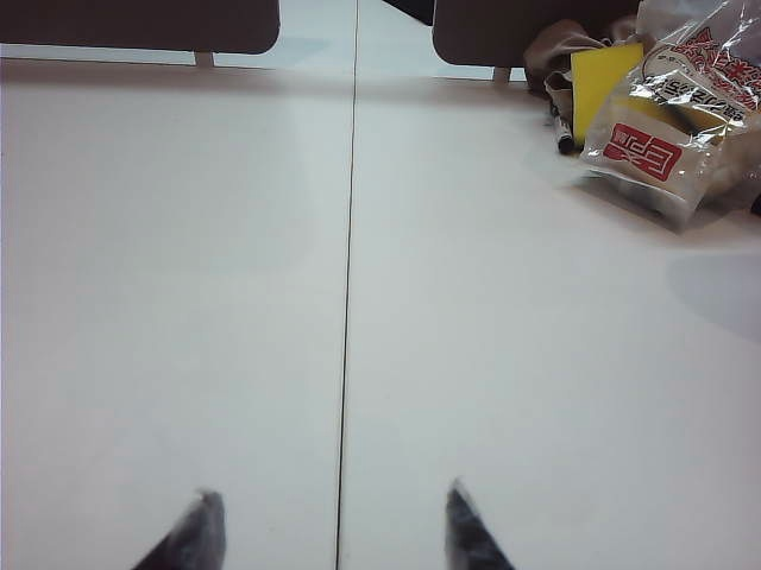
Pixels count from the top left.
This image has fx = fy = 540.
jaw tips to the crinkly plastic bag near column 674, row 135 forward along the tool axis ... 37.1 centimetres.
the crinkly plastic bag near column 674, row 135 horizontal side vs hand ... Right.
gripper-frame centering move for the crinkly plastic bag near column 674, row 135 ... Right: 22.9 centimetres, down: 4.4 centimetres.
